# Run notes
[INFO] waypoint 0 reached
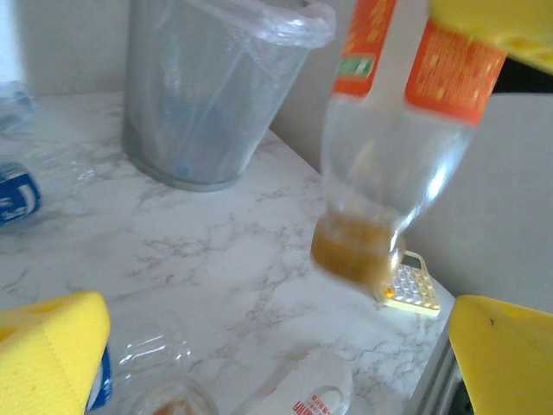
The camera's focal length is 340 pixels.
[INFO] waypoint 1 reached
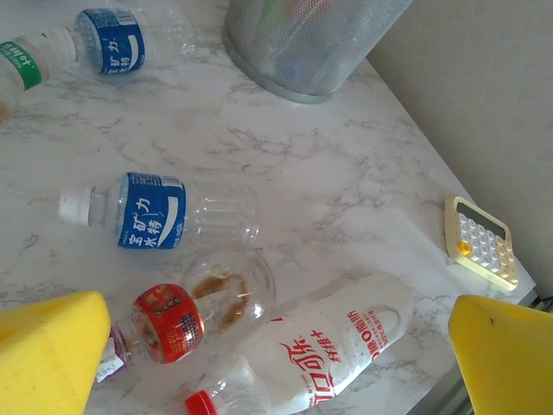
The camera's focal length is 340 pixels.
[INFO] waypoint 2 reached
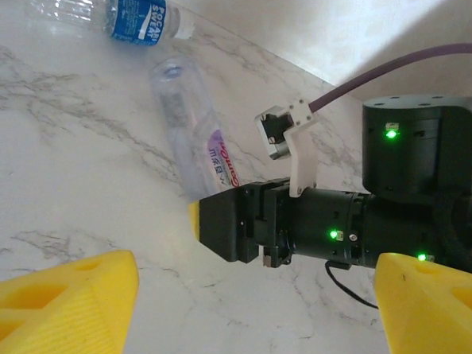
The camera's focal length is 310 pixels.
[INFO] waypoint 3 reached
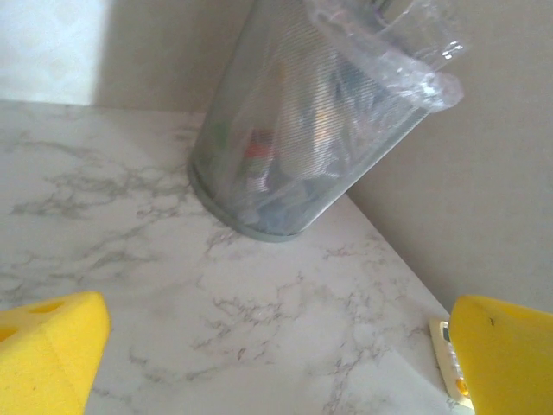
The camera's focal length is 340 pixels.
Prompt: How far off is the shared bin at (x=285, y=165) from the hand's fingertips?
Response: Roughly 30.1 centimetres

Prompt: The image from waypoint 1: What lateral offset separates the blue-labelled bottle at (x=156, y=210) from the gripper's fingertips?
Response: Left 9.6 centimetres

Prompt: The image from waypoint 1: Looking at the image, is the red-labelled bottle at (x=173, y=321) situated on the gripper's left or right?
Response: Left

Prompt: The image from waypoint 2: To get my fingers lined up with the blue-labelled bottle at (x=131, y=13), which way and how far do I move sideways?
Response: Left 12.7 centimetres

